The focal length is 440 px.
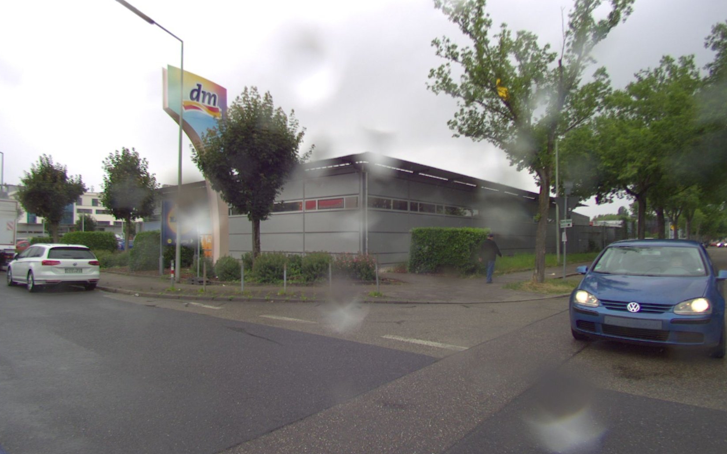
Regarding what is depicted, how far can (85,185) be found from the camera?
3212cm

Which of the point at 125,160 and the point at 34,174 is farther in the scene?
the point at 34,174

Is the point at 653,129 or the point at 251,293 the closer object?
the point at 251,293

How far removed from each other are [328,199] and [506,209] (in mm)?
17116

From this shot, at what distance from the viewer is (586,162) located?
2672 cm

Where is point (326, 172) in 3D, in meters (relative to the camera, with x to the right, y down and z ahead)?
(-1.86, -2.59, 21.59)

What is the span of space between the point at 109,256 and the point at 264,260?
487 inches

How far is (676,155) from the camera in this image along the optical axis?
25.6m

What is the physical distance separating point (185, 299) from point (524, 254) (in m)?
19.5

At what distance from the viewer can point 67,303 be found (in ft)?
33.7

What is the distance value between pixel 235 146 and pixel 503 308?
32.9 feet

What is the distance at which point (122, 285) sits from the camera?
14.0m

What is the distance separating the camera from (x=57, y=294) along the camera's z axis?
481 inches

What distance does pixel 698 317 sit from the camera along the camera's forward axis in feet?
17.2

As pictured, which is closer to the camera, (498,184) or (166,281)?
(166,281)

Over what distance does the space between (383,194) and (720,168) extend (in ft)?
73.6

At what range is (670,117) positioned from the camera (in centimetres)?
2485

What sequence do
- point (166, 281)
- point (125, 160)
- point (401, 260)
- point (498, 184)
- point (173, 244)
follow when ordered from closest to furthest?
point (166, 281) < point (173, 244) < point (401, 260) < point (125, 160) < point (498, 184)

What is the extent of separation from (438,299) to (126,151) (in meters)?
20.3

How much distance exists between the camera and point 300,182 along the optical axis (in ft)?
74.5

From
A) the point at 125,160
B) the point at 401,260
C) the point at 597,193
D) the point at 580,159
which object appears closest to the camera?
the point at 401,260

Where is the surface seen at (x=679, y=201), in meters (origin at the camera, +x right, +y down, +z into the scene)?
(35.78, -2.80, 51.96)

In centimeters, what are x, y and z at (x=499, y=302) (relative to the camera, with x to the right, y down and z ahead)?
(329, 178, 1079)
